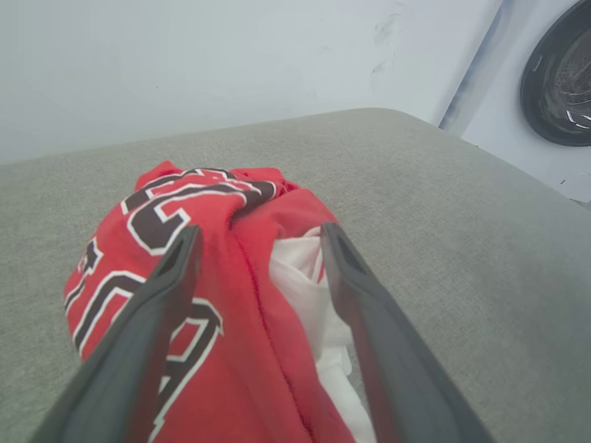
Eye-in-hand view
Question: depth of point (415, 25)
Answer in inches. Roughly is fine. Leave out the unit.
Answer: 30

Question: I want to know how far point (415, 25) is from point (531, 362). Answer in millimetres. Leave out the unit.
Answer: 820

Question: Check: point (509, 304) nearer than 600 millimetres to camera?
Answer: Yes.

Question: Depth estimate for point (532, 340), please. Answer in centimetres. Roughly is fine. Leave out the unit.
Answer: 24

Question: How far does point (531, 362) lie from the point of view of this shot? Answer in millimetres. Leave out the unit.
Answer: 227

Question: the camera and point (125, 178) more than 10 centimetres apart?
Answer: Yes.

